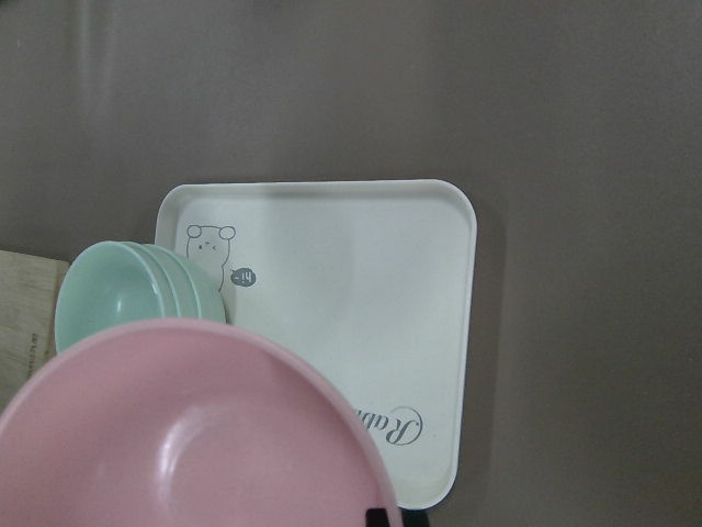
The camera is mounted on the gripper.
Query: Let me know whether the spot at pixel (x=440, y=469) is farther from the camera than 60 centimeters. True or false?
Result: False
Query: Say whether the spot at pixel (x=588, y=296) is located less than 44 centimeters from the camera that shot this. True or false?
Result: True
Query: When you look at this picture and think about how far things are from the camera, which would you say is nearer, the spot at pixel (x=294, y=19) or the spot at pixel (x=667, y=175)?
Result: spot at pixel (x=667, y=175)
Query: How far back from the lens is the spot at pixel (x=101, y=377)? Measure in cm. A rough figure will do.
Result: 18
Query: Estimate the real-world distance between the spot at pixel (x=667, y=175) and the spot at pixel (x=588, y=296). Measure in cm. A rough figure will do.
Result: 8
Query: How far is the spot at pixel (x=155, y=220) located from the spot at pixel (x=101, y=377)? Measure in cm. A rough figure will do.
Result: 34
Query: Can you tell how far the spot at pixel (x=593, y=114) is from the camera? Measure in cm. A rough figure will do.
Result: 31
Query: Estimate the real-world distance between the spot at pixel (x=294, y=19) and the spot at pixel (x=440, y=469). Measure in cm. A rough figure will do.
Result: 37
